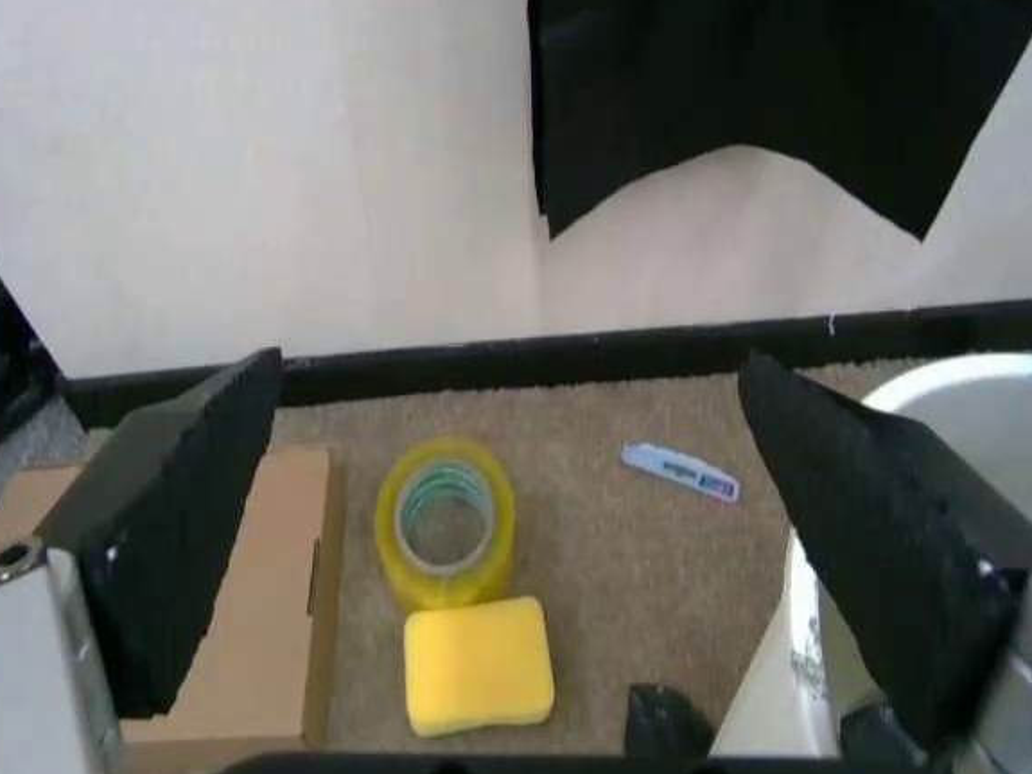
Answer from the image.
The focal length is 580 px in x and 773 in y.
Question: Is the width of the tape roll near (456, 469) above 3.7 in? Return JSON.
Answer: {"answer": true}

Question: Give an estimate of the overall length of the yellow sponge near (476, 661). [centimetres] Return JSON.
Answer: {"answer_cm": 11.1}

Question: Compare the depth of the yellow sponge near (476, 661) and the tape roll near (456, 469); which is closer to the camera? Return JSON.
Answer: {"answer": "yellow sponge"}

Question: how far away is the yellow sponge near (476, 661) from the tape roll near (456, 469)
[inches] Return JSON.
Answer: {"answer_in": 5.1}

